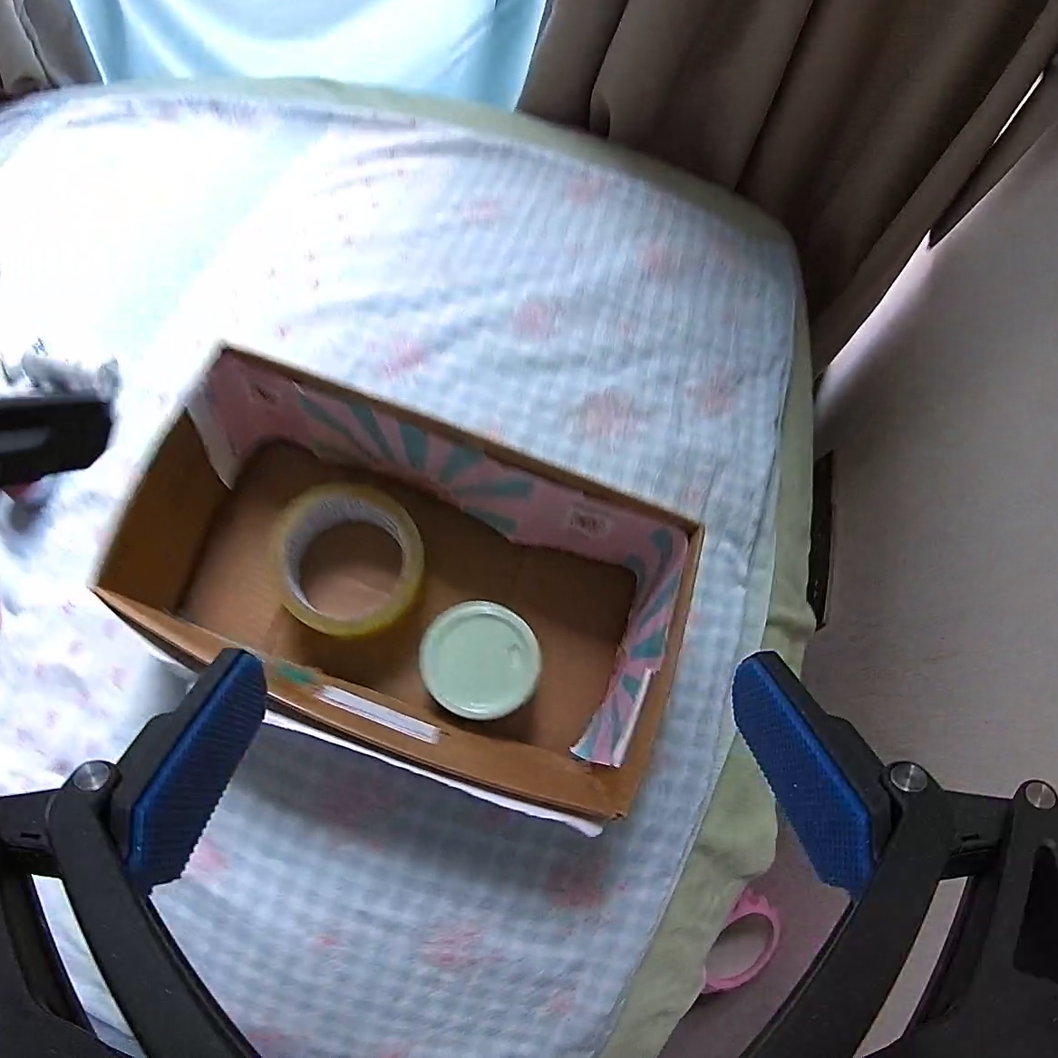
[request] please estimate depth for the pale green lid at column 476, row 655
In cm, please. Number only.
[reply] 31.4
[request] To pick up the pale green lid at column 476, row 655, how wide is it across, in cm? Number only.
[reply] 6.9
